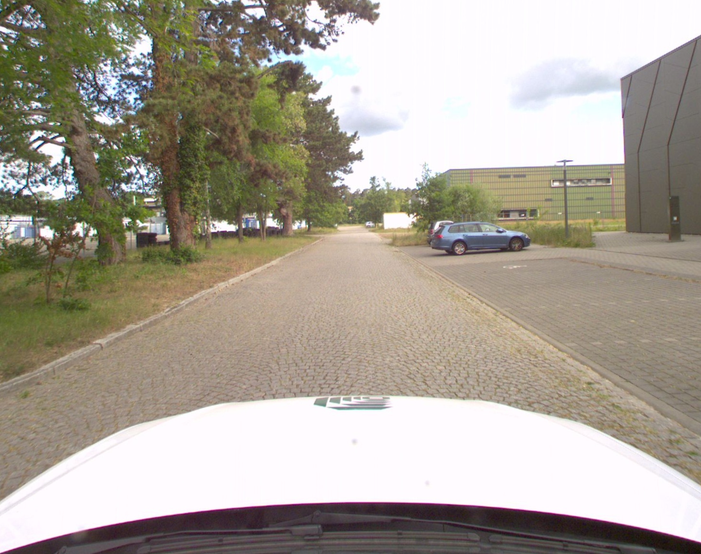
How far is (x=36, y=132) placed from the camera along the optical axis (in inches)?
217

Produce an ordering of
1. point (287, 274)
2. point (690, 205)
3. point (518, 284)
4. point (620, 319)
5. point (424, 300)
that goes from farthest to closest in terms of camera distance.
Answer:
point (690, 205) > point (287, 274) > point (518, 284) > point (424, 300) > point (620, 319)

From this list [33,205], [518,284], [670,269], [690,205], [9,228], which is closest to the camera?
[518,284]

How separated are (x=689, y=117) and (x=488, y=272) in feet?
59.1

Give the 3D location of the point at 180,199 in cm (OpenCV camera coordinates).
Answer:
(-576, -260, 1542)

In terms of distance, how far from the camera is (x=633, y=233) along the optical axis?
28.9 m

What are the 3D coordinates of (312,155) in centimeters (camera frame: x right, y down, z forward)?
(-326, -1035, 3890)

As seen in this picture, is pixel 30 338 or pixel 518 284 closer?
pixel 30 338

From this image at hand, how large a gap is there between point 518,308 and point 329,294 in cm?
394

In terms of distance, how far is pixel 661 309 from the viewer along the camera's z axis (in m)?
7.87

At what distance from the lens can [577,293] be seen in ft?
32.4

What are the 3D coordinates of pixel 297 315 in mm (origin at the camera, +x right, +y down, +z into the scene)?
(-914, 618, 7994)

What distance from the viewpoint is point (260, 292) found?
1095 cm

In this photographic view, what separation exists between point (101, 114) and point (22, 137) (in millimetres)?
924

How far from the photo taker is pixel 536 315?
312 inches

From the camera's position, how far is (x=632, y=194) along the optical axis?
2912 centimetres

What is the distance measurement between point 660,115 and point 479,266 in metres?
18.5

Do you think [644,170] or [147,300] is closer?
[147,300]

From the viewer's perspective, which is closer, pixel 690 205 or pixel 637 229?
pixel 690 205

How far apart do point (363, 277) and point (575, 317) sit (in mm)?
6808

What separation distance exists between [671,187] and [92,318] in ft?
94.8

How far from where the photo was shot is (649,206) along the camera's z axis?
27.6 metres

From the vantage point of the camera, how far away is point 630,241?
2310cm
